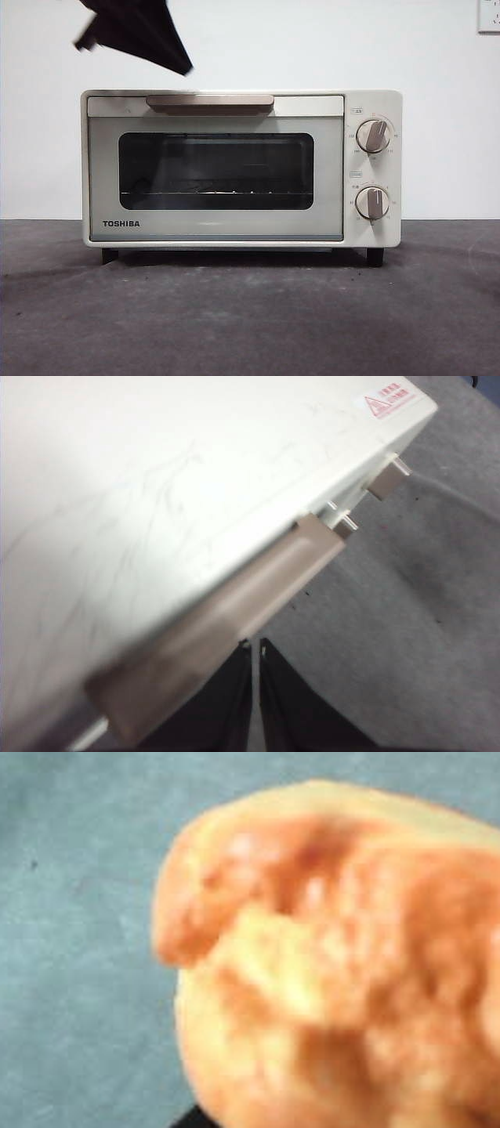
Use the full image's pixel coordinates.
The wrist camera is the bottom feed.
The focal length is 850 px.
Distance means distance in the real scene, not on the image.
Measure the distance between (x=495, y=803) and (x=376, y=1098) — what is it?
0.307 m

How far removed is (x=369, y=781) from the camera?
405 millimetres

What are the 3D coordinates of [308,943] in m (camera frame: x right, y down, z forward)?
(0.006, 0.000, 0.082)

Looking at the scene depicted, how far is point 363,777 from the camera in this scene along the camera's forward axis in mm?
408

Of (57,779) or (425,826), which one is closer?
(425,826)

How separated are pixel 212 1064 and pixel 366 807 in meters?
0.032

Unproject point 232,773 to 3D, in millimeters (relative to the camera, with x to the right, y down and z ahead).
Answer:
(-9, -89, 456)

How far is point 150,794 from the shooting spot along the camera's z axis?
484 millimetres

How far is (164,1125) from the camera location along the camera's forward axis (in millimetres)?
389

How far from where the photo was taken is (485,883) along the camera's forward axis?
3.22 inches

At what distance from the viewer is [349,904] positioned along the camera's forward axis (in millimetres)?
81

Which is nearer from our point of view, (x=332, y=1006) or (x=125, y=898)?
(x=332, y=1006)

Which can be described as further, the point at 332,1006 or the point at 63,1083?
the point at 63,1083

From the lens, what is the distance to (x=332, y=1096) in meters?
0.079

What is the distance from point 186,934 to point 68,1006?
1.222 ft

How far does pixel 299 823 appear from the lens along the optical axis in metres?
0.086

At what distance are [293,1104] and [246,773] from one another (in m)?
0.387

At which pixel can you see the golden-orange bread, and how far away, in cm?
[380,992], 8.0 cm
